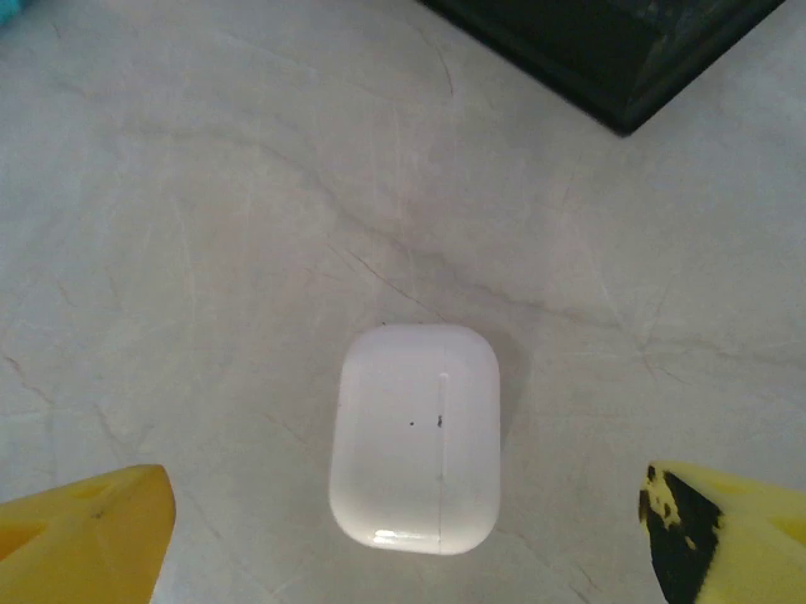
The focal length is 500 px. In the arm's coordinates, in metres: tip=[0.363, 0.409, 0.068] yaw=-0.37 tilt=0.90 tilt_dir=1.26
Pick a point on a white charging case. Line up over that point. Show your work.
White charging case: at (416, 437)
Spot straight below the gripper: (413, 501)
Error right in the picture ≈ 0.001 m
Error up in the picture ≈ 0.015 m
Picture right, in the arm's axes = (cos(yaw), sin(yaw)) = (cos(-0.37), sin(-0.37)) = (0.932, -0.362)
Picture up, in the arm's axes = (-sin(yaw), cos(yaw)) = (0.362, 0.932)
Move = error right × picture right + error up × picture up = 0.001 × (0.932, -0.362) + 0.015 × (0.362, 0.932) = (0.006, 0.014) m
Goal = tip + move = (0.363, 0.409) + (0.006, 0.014) = (0.369, 0.423) m
Length of the move = √(0.006² + 0.014²) = 0.015 m
Lined up before the move (within 0.02 m)? 0.015 < 0.02, so yes
